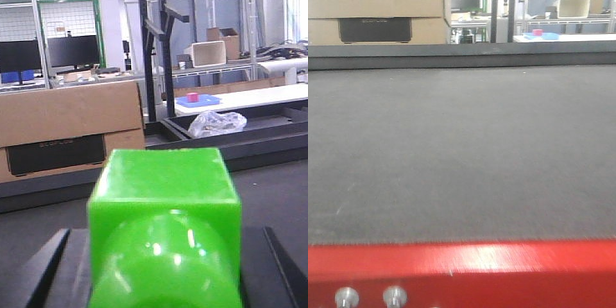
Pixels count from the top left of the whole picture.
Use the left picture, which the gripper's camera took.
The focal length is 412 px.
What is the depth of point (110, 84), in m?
1.028
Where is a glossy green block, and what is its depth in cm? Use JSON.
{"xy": [164, 198], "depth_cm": 8.8}
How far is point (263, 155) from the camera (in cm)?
114.0
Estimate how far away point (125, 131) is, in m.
1.058
